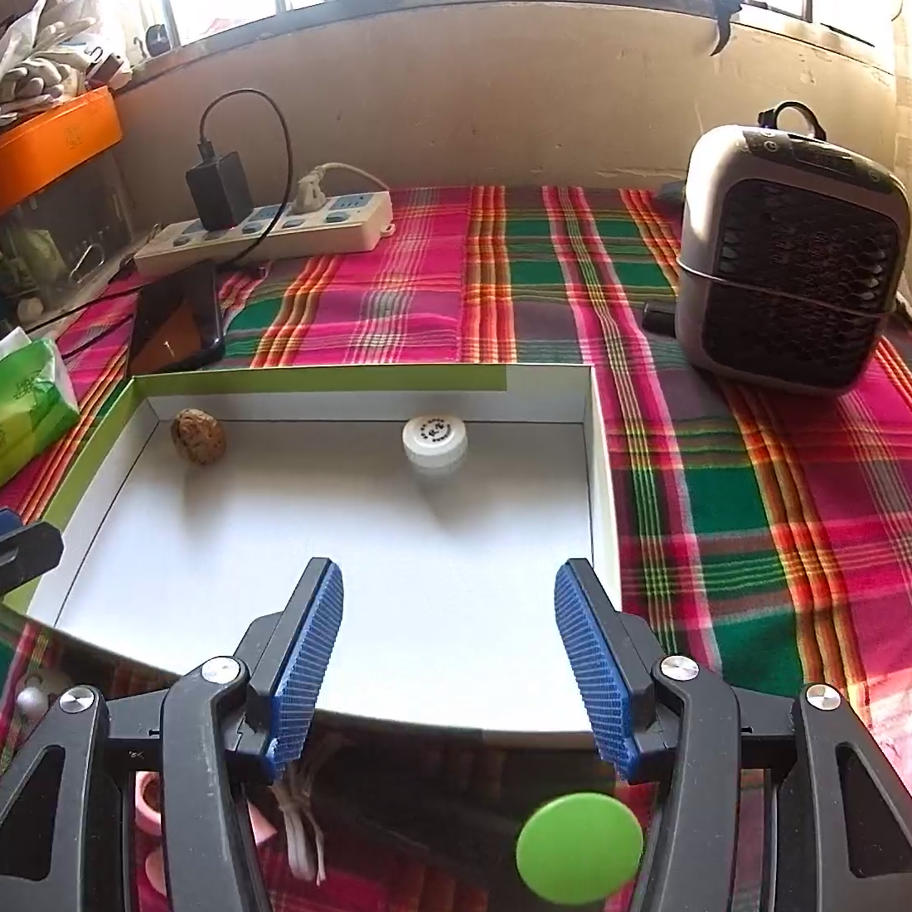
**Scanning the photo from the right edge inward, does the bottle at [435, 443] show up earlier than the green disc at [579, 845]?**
no

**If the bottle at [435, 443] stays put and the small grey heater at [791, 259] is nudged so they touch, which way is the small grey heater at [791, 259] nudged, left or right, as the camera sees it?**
left

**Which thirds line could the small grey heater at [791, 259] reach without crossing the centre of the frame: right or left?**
right

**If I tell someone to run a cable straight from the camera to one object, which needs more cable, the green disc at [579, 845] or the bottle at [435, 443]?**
the bottle

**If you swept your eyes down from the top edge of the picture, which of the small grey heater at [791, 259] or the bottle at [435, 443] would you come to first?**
the small grey heater

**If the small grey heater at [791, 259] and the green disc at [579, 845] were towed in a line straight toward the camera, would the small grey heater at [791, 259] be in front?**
no

